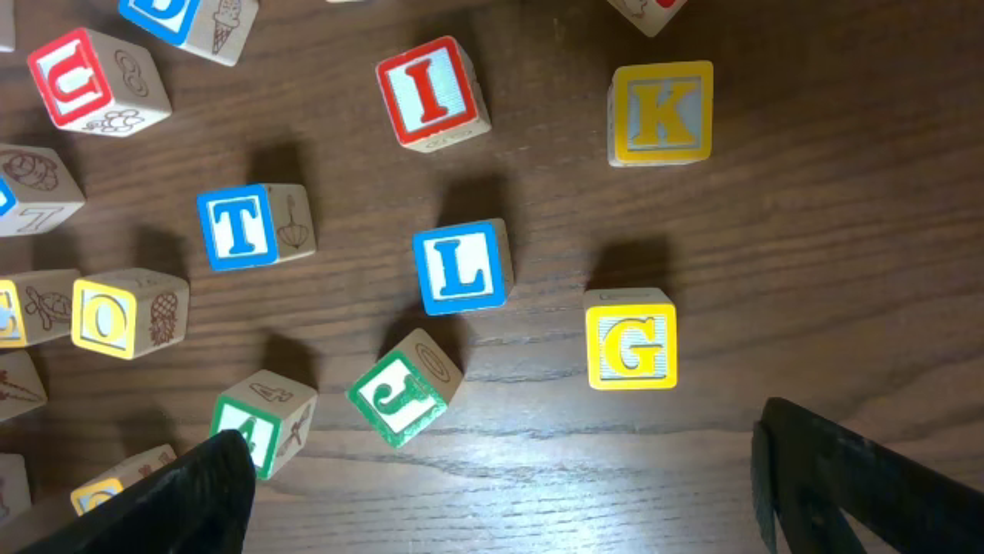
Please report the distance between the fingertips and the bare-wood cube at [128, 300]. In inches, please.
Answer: 7.2
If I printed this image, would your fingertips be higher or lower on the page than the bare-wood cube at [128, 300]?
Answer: lower
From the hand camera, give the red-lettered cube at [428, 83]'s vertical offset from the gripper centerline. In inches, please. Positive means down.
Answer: -2.4
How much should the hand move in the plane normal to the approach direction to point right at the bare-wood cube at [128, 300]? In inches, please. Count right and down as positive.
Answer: [-5.8, 0.9]
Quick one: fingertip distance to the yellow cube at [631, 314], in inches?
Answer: 3.6
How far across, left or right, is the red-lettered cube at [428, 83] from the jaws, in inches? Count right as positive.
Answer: -0.8
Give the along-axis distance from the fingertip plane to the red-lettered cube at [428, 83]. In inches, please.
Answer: 4.3
